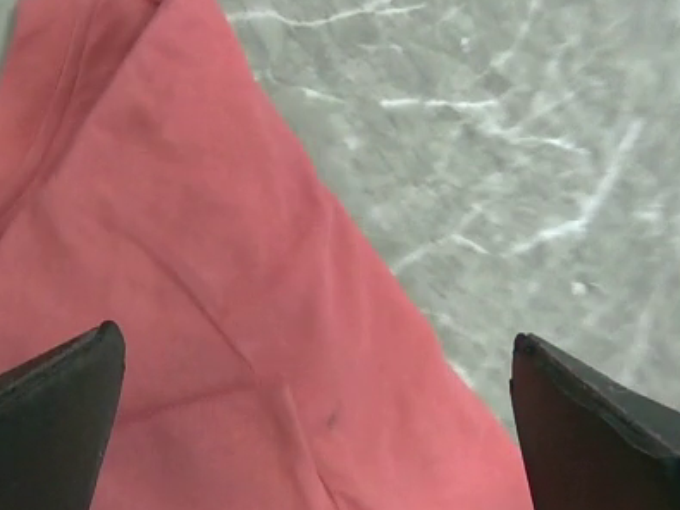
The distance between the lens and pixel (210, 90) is 0.26 metres.
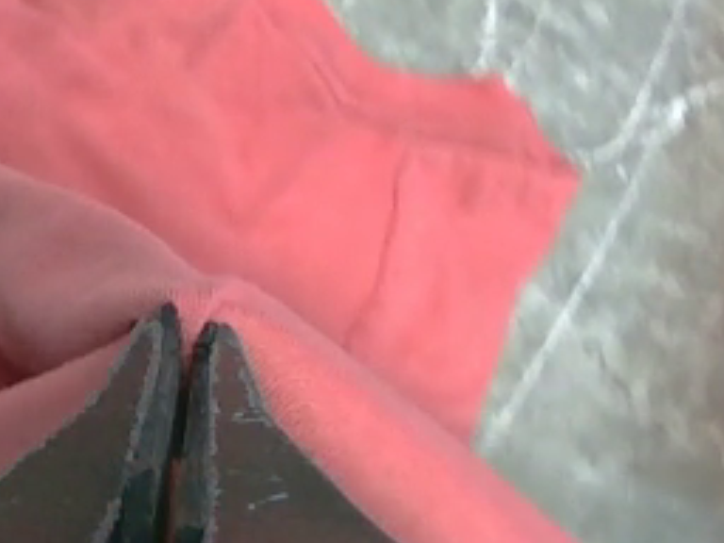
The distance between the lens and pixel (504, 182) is 0.47 metres.
